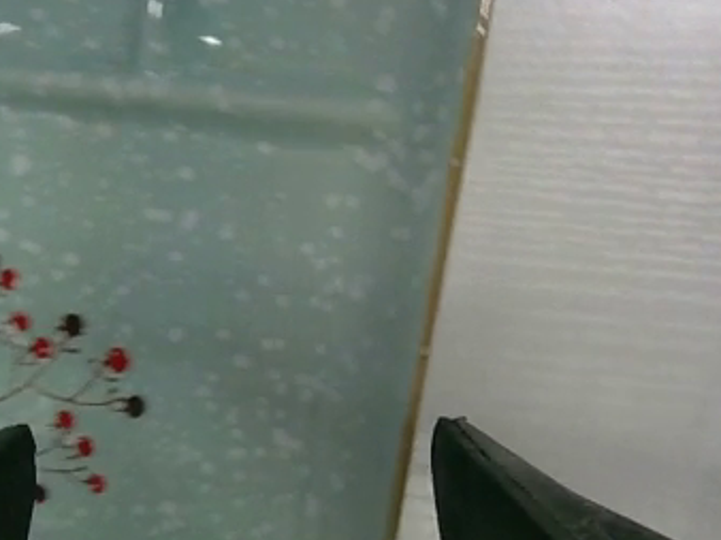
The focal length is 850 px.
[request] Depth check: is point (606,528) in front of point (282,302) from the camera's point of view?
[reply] Yes
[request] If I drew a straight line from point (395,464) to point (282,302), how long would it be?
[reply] About 0.046 meters.
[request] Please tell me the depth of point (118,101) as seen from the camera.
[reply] 0.188 meters.
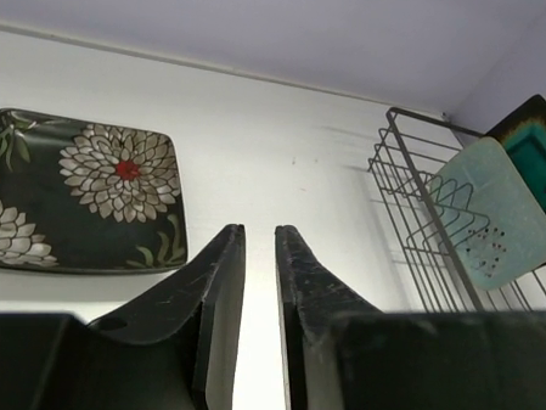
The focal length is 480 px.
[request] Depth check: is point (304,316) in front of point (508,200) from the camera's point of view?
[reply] Yes
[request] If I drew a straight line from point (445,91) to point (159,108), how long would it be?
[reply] About 0.657 meters.
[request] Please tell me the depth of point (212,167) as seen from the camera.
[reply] 0.616 meters.
